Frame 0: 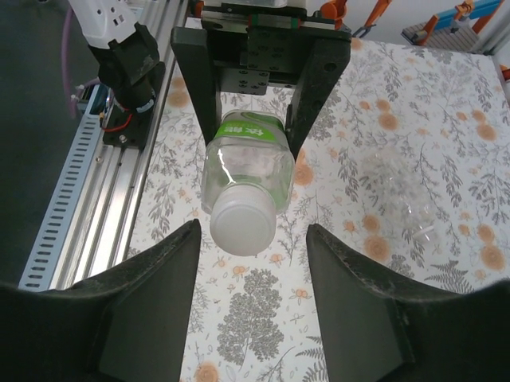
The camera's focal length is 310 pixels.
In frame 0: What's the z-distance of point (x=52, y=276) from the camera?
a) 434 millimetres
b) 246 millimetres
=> a
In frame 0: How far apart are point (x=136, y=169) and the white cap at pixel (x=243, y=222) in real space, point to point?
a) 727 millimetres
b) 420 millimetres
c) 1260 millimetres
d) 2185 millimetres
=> b
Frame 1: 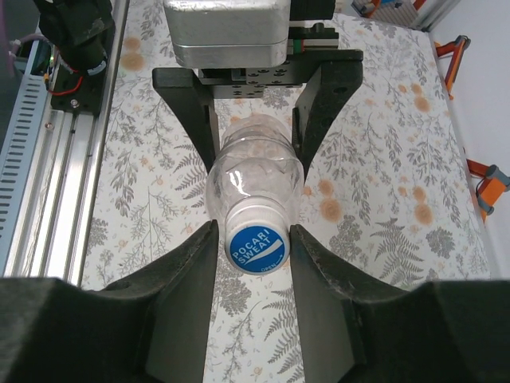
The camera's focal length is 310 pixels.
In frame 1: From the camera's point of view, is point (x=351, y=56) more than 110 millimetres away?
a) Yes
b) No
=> a
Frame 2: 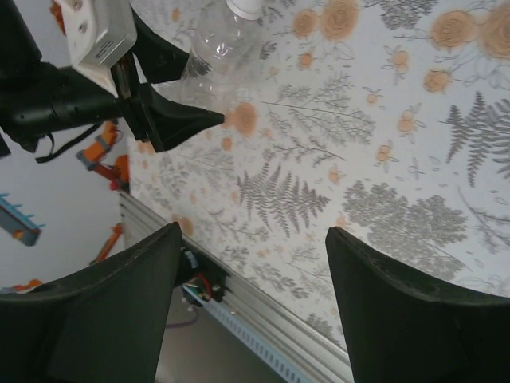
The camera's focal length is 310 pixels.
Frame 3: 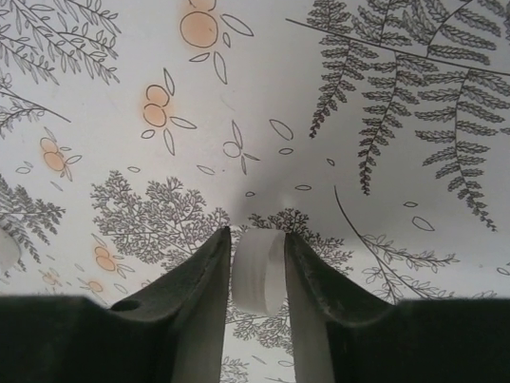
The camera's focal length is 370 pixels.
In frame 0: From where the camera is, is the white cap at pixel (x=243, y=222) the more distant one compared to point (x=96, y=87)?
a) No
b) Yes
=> a
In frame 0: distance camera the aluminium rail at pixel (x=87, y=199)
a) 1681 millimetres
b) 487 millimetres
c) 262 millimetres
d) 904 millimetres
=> b
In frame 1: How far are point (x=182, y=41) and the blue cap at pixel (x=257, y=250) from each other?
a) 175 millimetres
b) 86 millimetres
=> b
